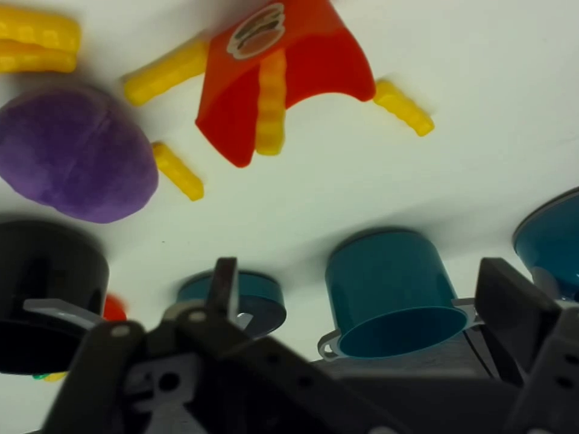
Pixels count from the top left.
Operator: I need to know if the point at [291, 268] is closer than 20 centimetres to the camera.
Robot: No.
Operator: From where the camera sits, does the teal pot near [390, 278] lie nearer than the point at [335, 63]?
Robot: No.
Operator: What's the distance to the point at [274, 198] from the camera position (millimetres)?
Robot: 353 millimetres.
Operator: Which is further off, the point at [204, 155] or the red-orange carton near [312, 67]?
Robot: The point at [204, 155].
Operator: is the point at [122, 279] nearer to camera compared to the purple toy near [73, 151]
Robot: No.
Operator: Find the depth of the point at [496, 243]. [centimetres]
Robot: 46.0 centimetres.
